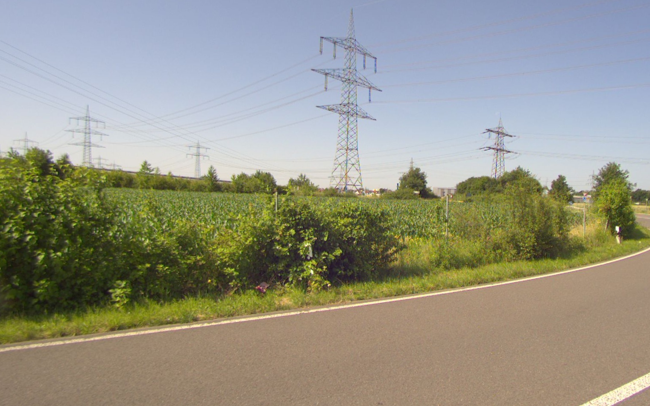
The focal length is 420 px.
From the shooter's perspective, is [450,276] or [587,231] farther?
[587,231]

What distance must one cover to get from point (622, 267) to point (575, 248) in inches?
147

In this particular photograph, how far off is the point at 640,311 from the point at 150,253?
7900 mm

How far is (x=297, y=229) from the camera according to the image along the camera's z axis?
345 inches

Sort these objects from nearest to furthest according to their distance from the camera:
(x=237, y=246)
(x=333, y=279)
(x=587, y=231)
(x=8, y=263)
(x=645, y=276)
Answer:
(x=8, y=263), (x=237, y=246), (x=333, y=279), (x=645, y=276), (x=587, y=231)

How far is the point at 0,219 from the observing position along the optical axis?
628 centimetres

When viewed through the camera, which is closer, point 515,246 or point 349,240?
point 349,240

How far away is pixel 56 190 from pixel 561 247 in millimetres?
15696

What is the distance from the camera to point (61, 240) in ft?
21.7

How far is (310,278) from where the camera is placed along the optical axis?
802cm

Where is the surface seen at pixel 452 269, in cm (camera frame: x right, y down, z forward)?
(319, 159, 1039)

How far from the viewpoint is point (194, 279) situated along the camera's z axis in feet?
25.0

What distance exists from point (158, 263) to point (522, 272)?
28.3 feet

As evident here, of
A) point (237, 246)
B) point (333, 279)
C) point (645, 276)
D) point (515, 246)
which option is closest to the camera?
point (237, 246)

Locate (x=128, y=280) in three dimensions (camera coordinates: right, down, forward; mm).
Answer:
(-3161, 1199, 6889)

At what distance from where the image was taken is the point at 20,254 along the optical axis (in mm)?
6309

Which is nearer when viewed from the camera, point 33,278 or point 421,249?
point 33,278

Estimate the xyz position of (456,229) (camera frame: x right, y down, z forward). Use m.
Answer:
(5.31, 1.02, 16.74)

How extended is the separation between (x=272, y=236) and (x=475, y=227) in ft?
27.1

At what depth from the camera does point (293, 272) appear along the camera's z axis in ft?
26.0

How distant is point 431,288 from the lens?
8409 mm

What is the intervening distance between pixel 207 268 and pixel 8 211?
3116mm

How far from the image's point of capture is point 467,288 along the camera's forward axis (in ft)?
27.2
